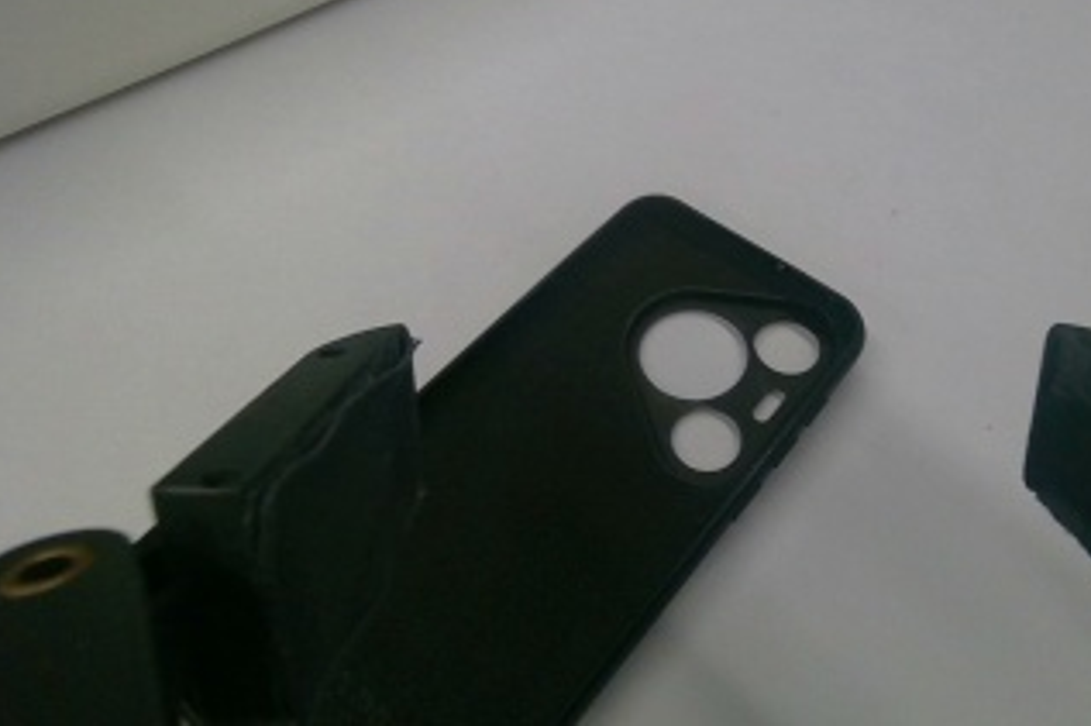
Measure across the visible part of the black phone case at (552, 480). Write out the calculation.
Physical size ≈ 7.9 cm
Edge pixels: (432, 385), (680, 582)
Size in the image = √((680 - 432)² + (582 - 385)²) = 317 px
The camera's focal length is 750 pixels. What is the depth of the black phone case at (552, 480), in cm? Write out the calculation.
Depth = focal length · physical size / size in the image = 750 · 7.9 / 317 = 18.7 cm
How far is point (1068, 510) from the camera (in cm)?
8.8
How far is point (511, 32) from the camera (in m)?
0.281
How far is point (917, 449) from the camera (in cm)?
18.6
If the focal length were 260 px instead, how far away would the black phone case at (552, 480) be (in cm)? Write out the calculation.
Depth = focal length · physical size / size in the image = 260 · 7.9 / 317 = 6.5 cm
